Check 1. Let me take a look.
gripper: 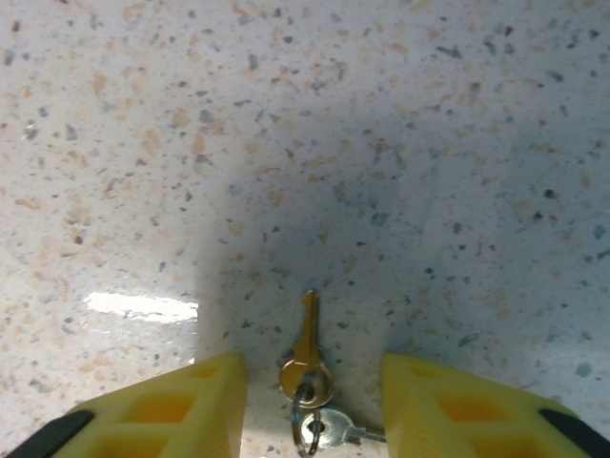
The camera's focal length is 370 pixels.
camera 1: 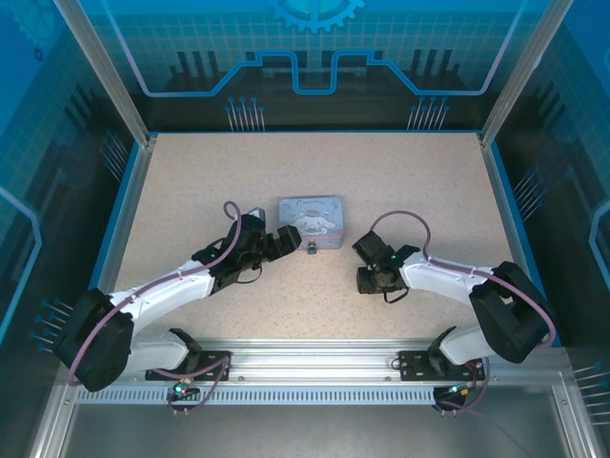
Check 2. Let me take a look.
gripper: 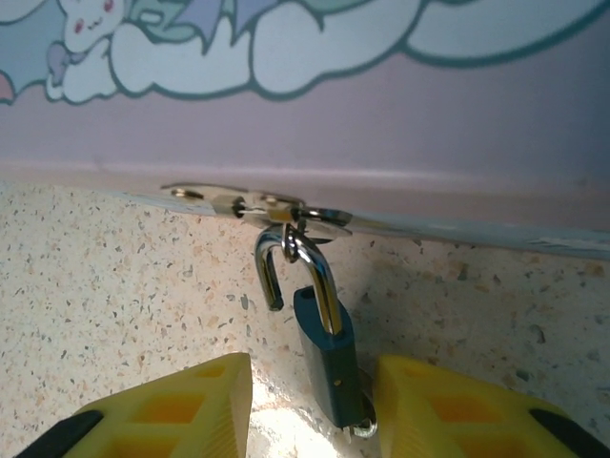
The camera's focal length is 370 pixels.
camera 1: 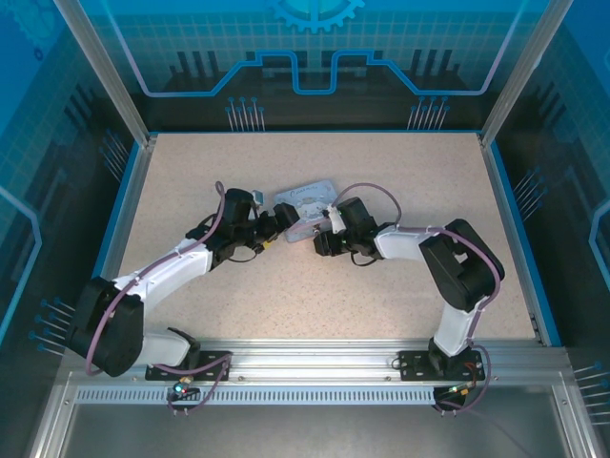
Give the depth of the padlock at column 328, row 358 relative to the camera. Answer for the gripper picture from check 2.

That's 76 mm.

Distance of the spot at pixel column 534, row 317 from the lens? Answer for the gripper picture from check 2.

90 mm, roughly.

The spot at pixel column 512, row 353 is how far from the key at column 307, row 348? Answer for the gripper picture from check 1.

That's roughly 50 mm.

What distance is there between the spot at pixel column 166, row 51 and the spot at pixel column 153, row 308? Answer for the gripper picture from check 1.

61 mm

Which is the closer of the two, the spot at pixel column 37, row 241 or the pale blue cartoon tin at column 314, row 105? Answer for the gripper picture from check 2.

The pale blue cartoon tin at column 314, row 105, I think.

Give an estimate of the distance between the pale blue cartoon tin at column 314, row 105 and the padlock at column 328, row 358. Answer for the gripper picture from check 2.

Just about 55 mm.

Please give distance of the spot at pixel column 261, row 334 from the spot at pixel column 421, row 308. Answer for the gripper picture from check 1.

roughly 40 mm

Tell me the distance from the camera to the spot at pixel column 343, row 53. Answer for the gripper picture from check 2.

Roughly 37 mm.

